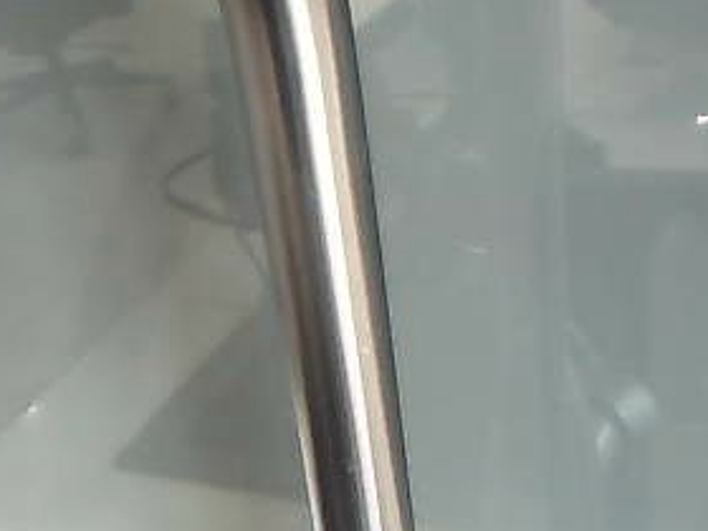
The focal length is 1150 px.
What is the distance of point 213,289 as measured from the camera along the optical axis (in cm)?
35.2

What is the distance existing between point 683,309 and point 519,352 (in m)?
0.05

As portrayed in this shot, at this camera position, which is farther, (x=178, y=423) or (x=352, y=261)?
(x=178, y=423)

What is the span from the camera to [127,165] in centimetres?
34.2

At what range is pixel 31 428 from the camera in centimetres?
42.2

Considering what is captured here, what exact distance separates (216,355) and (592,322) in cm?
12.2

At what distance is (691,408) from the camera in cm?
31.5

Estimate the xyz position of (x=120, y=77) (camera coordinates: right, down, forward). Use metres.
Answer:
(-0.067, -0.054, 0.327)

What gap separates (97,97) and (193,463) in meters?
0.14

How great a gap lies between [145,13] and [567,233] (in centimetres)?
12.8

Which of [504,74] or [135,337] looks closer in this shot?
[504,74]

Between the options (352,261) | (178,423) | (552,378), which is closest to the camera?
(352,261)

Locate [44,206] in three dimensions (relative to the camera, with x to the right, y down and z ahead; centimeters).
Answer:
(-9.9, -1.9, 36.4)

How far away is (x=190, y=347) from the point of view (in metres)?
0.37

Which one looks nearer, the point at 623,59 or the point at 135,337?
the point at 623,59

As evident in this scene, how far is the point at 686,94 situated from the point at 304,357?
108 mm

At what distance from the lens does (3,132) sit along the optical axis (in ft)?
1.16

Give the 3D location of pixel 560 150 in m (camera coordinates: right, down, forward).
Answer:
(0.052, -0.029, 0.291)

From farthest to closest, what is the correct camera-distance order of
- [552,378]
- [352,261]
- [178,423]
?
[178,423]
[552,378]
[352,261]

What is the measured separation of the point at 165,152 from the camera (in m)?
0.33

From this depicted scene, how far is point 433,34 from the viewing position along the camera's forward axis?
0.29 metres

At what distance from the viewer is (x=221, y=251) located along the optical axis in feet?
1.13

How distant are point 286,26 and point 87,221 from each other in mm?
157
